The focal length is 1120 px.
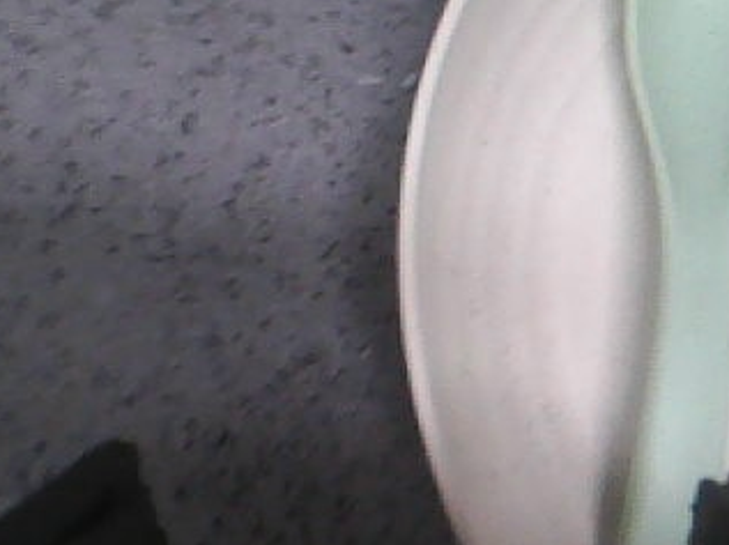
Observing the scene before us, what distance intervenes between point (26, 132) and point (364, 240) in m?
0.064

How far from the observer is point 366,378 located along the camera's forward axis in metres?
0.210

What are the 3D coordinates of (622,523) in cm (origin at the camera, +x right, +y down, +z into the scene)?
(4.8, 4.7, 20.8)

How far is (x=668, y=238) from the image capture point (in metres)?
0.216

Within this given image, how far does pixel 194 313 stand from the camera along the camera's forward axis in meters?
0.207

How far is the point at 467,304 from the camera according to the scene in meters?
0.202

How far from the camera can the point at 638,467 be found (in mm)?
205

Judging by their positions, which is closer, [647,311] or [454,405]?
[454,405]

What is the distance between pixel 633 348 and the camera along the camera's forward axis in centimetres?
21.9

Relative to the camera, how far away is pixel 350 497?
20.4 centimetres

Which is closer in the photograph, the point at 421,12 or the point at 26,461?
the point at 26,461

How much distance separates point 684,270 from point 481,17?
0.205ft

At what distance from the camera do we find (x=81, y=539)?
9.6cm

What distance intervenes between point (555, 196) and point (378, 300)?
41 mm

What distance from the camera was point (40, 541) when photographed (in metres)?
0.092

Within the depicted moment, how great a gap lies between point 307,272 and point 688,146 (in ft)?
0.259

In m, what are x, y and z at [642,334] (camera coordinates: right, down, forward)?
(0.055, 0.012, 0.220)

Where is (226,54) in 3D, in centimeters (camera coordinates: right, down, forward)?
(-2.6, -4.2, 22.0)

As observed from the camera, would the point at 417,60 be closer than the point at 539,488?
No

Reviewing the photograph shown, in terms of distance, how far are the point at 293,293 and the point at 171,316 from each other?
22 mm

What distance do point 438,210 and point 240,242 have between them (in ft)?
0.134
